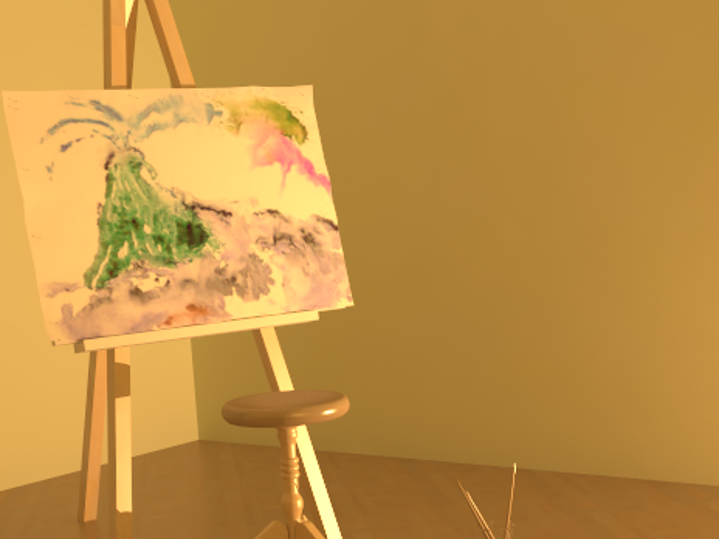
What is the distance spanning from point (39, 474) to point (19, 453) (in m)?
0.14

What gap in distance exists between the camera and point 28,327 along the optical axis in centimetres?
555

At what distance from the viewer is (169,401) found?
20.2 feet

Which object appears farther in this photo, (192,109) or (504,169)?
(504,169)

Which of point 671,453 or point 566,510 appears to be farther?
point 671,453

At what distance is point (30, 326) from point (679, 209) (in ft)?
8.50

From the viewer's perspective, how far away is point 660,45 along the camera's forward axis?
477 cm

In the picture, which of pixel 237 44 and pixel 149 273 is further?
pixel 237 44

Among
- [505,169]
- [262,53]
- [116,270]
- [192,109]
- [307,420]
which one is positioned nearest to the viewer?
[307,420]

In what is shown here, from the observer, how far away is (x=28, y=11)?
5591 millimetres

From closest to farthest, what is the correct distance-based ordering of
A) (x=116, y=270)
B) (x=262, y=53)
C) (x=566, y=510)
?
1. (x=116, y=270)
2. (x=566, y=510)
3. (x=262, y=53)

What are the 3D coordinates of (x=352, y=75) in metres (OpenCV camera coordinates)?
(-0.03, -0.77, 5.58)

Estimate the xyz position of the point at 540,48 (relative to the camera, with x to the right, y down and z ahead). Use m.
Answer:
(0.65, -0.79, 5.06)

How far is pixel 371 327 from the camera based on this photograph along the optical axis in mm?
5636

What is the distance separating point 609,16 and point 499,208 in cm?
80

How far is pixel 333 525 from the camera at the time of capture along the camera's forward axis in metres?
4.25

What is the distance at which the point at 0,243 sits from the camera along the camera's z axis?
545 cm

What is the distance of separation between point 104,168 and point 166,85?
230 cm

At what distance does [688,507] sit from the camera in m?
4.49

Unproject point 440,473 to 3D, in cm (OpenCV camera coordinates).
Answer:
(31, 78, 525)

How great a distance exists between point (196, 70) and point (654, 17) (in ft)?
7.12

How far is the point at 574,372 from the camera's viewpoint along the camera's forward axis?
5.08 m

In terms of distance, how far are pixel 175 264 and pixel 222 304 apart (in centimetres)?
19
